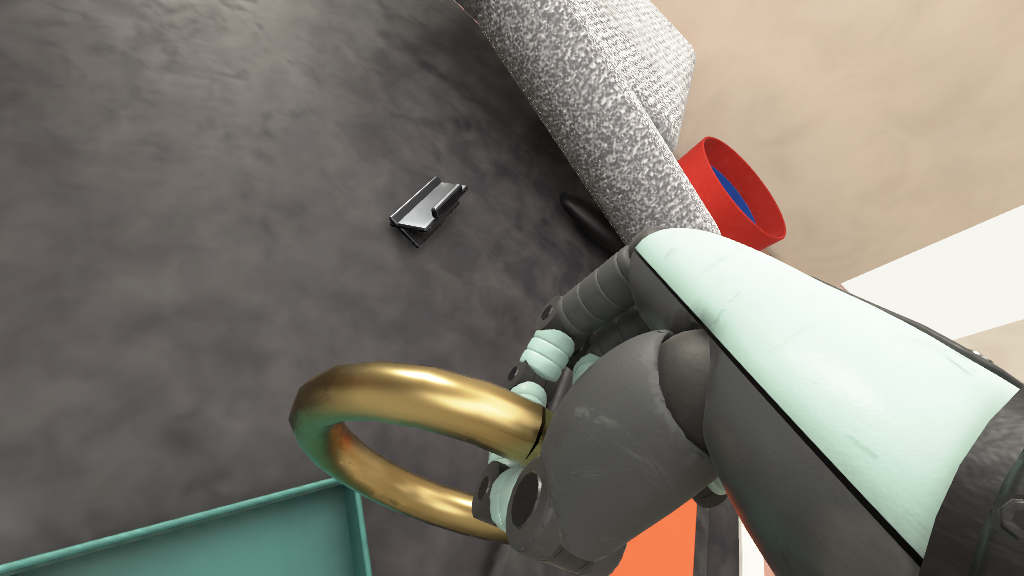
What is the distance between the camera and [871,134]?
2.77 metres

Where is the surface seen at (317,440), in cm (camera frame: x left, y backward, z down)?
(7.1, -15.3, 5.5)

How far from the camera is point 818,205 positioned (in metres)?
3.15

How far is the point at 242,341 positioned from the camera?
315 millimetres

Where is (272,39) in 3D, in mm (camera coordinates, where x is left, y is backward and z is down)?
(269, -474, -279)

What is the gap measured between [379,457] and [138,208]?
0.29 meters

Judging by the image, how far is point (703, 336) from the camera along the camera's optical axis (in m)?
0.07

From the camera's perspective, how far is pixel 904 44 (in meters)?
2.45

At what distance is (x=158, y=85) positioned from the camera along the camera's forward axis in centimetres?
37.3

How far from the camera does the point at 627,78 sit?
22.55 inches

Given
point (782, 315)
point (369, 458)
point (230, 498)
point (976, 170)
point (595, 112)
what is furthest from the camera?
point (976, 170)

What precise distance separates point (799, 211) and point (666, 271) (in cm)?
385.4

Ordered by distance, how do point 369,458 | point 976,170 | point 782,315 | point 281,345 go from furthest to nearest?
point 976,170 → point 281,345 → point 369,458 → point 782,315

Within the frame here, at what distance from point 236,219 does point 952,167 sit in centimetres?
394.8

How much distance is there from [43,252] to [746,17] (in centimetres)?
338.6

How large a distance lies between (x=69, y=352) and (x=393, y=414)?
0.912ft

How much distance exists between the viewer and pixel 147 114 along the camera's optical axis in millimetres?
355

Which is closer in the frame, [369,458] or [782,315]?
[782,315]

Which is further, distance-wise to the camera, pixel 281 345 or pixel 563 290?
pixel 563 290

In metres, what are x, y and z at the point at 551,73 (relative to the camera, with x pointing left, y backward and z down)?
(-0.049, -0.528, -0.268)

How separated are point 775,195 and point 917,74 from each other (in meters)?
0.99

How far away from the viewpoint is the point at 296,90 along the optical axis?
0.46 m

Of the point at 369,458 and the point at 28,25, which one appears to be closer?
the point at 369,458
